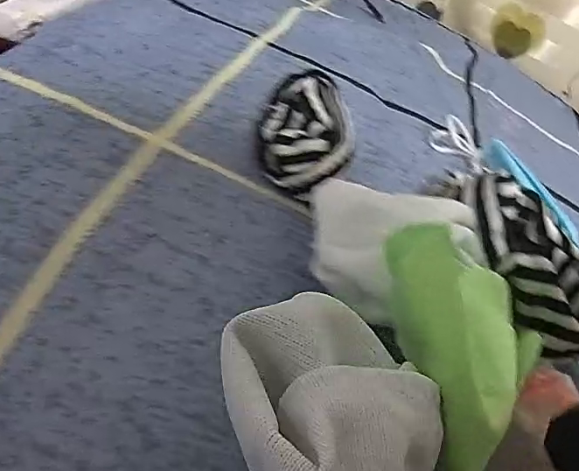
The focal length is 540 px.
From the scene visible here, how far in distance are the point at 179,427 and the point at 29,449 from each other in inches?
1.78

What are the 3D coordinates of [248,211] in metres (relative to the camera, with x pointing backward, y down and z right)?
(-0.226, -0.010, -0.017)

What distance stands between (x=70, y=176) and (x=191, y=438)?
11.7 cm

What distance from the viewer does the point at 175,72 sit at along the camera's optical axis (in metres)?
0.288

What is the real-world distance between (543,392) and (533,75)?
0.565m

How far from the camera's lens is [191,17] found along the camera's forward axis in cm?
34.6

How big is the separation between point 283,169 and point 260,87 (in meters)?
0.089

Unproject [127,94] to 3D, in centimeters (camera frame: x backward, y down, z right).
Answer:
(-25.6, -7.3, -8.1)

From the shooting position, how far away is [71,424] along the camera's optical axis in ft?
0.445

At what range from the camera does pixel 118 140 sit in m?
0.228

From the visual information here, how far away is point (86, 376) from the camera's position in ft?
0.485

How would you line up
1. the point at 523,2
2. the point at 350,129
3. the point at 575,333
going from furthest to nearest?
the point at 523,2 > the point at 350,129 > the point at 575,333

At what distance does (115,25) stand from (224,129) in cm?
11.5

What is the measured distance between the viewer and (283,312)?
11.6cm

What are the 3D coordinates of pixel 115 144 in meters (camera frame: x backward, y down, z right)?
(-0.225, -0.042, -0.075)

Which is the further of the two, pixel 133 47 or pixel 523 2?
pixel 523 2

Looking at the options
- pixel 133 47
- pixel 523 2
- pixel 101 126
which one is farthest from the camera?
pixel 523 2

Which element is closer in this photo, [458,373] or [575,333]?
[458,373]

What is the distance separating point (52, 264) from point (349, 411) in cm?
12.3

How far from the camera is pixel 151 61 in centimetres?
28.7

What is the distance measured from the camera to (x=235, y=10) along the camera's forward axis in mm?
381

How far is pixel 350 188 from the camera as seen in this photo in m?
0.206

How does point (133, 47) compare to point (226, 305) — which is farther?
point (133, 47)
